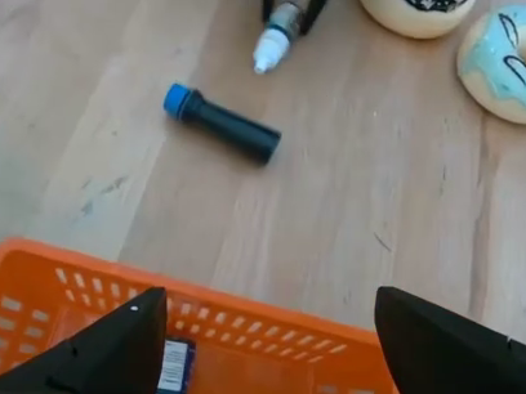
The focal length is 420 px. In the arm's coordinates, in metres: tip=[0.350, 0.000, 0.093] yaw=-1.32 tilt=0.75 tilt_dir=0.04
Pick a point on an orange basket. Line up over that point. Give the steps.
Orange basket: pixel (201, 366)
Where the gripper would land: (223, 337)
Gap right in the image: about -0.006 m
Gap up in the image: about -0.010 m
Image right, in the arm's axes = (cos(yaw), sin(yaw)) = (cos(-1.32), sin(-1.32)) = (0.248, -0.969)
Image up, in the arm's axes = (-sin(yaw), cos(yaw)) = (0.969, 0.248)
Move = gap right * image right + gap up * image up = -0.006 * (0.248, -0.969) + (-0.010) * (0.969, 0.248) = (-0.011, 0.003) m
New position = tip + move = (0.350, 0.000) + (-0.011, 0.003) = (0.339, 0.003) m
Length of the move = sqrt((-0.011)^2 + 0.003^2) = 0.011 m
Lined up before the move (within 0.02 m)? 0.011 < 0.02, so yes
